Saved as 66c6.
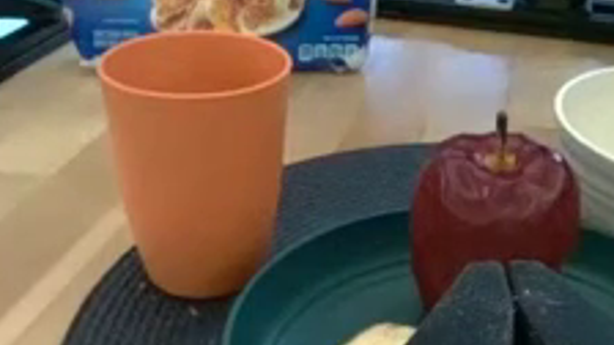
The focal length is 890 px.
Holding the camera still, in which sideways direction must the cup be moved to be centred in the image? right
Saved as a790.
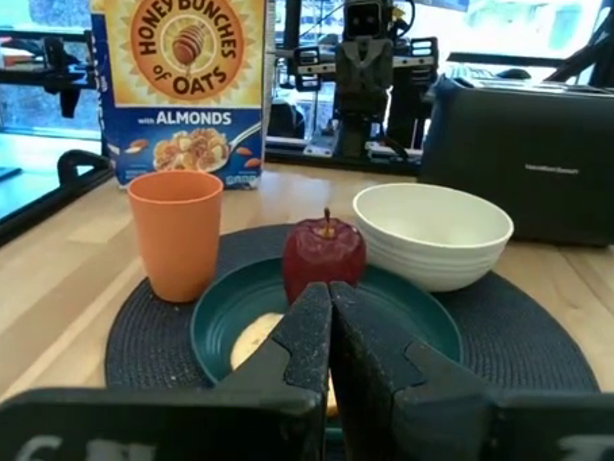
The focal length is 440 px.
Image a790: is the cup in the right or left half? left
